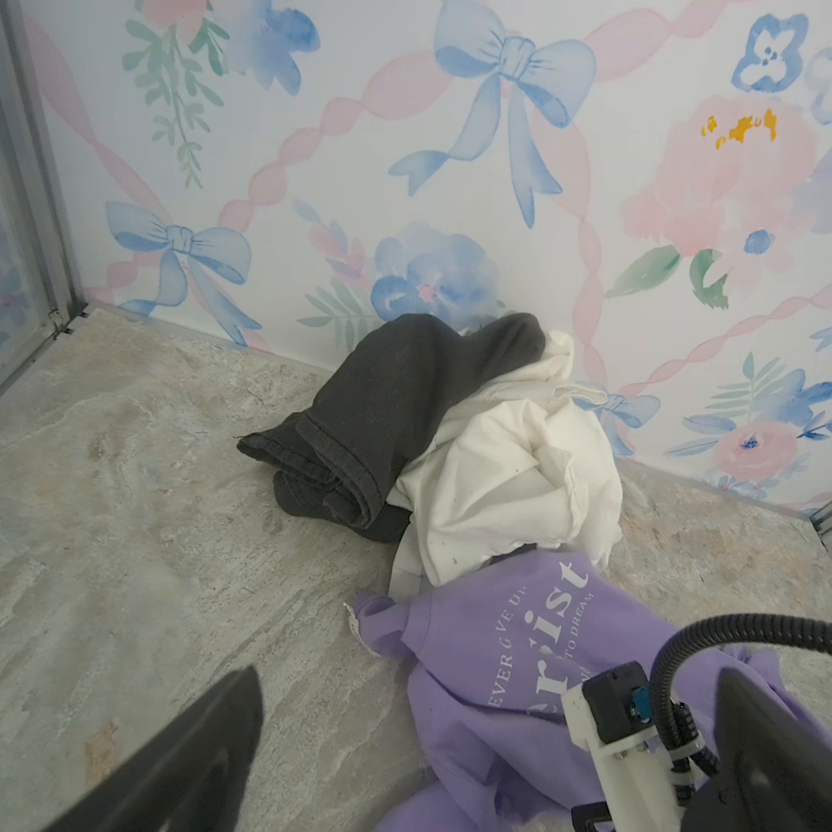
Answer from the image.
the cloth at column 510, row 634 left/right of gripper	right
the dark grey-black garment at column 344, row 446 left/right from fingers	10 centimeters left
the dark grey-black garment at column 344, row 446 distance to camera	35 centimeters
viewer distance to the cloth at column 510, row 634	41 centimeters
